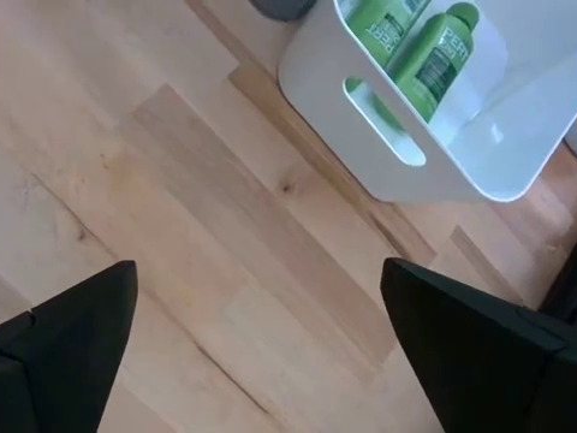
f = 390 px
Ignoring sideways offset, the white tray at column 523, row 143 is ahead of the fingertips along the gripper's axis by 11.3 centimeters.
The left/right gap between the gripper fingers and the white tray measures 14.5 centimeters right.
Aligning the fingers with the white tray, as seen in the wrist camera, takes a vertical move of 1.9 centimeters up.
